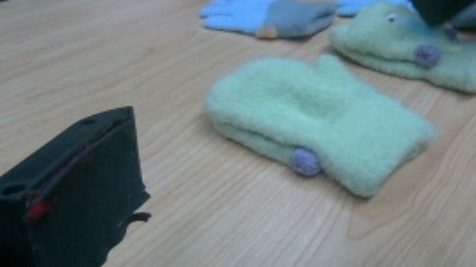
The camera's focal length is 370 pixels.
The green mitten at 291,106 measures 4.1 inches across.
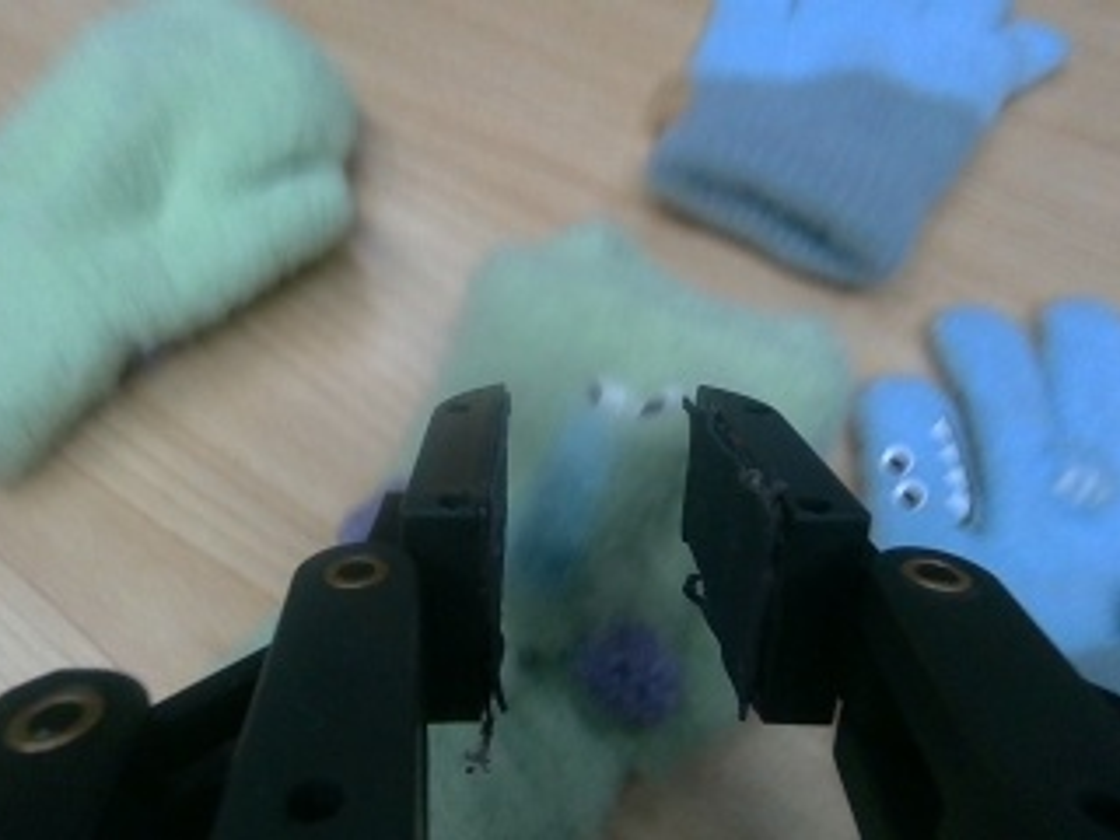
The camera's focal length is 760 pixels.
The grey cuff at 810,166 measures 2.3 inches across.
